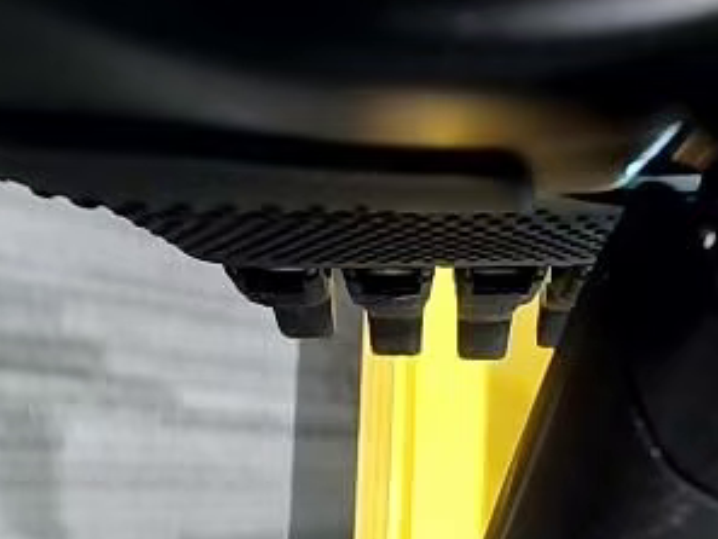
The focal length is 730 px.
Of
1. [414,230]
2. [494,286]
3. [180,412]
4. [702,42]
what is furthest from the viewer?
[180,412]

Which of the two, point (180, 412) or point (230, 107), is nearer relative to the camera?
point (230, 107)

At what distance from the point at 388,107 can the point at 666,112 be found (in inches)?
0.83

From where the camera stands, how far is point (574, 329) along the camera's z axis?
6.5 cm

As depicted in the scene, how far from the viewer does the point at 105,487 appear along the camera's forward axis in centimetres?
58.8

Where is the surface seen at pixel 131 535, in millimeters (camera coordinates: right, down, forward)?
(-183, 216, 595)

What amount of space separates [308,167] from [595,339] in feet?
0.09

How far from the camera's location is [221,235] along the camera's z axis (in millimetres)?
88

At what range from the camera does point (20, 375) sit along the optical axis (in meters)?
0.57

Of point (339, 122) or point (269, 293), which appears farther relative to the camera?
point (269, 293)

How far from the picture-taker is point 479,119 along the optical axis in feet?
0.19

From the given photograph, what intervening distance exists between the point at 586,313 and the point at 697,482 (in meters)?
0.02

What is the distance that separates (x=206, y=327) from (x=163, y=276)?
54 mm

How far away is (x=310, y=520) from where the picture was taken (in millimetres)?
693

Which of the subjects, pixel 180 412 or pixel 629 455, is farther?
pixel 180 412

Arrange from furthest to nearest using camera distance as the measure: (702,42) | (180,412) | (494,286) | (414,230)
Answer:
(180,412) → (494,286) → (414,230) → (702,42)

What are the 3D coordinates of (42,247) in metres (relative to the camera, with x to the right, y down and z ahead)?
(-0.230, -0.011, 0.587)

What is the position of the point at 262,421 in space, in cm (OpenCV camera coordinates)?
(-8.8, 14.1, 67.4)

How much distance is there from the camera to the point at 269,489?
0.67 meters

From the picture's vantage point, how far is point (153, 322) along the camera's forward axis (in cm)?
62.6

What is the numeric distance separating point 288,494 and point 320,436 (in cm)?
6.4

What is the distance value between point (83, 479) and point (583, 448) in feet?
1.93

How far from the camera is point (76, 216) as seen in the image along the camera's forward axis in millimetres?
603
